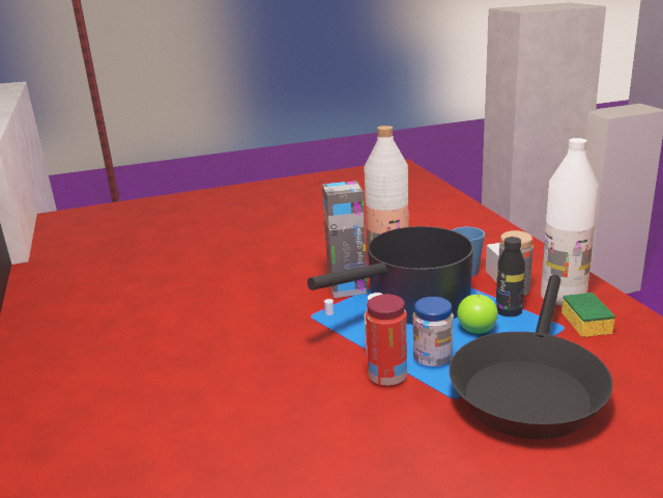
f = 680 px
Depth to the surface at [604, 337], please. Reply in plain English.
Around 1157 mm.

Tell me which of the sponge at [587, 314] and the pot at [413, 254] sits nearer to the lens. Reply in plain English.
The sponge, I think.

What depth would a depth sensor at the camera report for the box at [345, 233]? Reply in plain English.
1297 mm.

